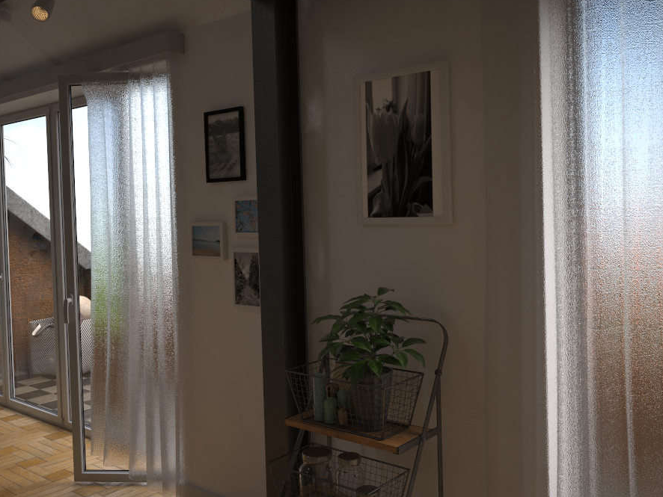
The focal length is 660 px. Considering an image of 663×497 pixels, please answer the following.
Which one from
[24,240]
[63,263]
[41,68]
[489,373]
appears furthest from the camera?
[24,240]

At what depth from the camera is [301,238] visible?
2.75 metres

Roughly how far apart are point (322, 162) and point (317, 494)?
126cm

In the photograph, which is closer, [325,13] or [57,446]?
[325,13]

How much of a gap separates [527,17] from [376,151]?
0.73 m

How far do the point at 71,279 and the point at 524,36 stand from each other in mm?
2713

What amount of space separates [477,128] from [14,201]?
4029mm

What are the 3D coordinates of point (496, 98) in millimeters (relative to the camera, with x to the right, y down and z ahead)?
(541, -493, 2145)

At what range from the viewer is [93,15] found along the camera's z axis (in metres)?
3.43

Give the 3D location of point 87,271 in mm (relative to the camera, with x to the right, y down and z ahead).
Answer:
(-1342, 126, 3681)

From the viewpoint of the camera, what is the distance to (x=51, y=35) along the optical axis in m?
3.74

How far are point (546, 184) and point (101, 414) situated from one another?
272cm

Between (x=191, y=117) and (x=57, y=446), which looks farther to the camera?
(x=57, y=446)

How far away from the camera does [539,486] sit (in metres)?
2.14

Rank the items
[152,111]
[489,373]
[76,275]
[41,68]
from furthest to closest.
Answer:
1. [41,68]
2. [76,275]
3. [152,111]
4. [489,373]

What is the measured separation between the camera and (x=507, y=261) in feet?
7.14

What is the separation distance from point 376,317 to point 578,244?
681 mm

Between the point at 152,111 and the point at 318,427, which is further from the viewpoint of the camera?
the point at 152,111

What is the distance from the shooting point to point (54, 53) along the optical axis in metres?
3.89

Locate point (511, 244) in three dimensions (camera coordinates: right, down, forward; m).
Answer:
(0.59, -0.01, 2.17)

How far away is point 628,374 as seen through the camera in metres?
1.90

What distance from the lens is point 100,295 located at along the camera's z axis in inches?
142

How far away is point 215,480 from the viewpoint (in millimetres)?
3286
